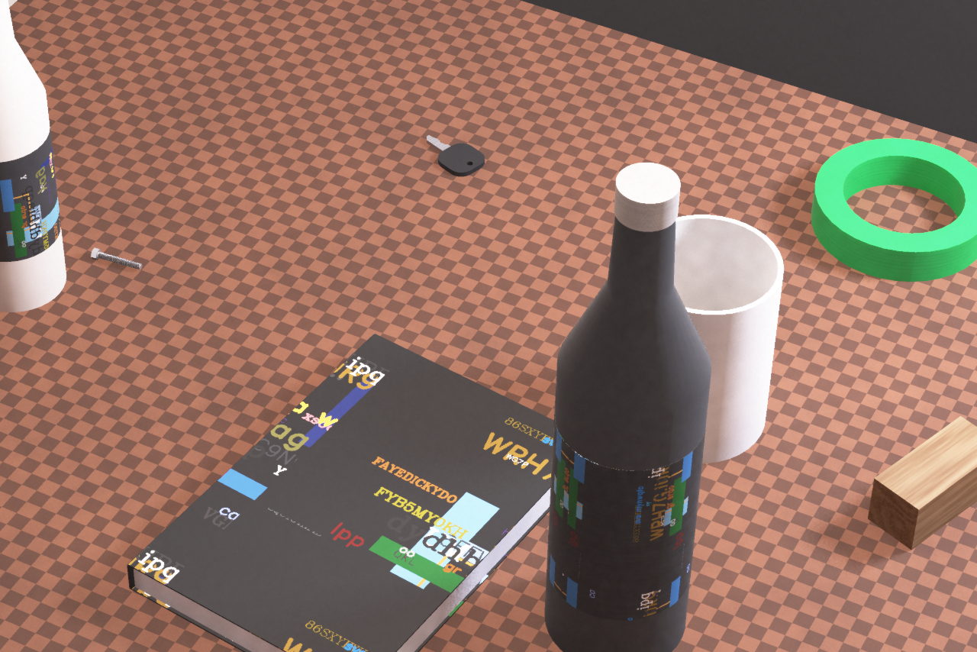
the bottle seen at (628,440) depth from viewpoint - 1.33 m
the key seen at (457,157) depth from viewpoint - 1.75 m
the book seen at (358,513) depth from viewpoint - 1.50 m
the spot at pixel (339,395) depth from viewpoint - 1.56 m
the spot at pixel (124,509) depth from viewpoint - 1.52 m
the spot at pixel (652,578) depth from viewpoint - 1.40 m
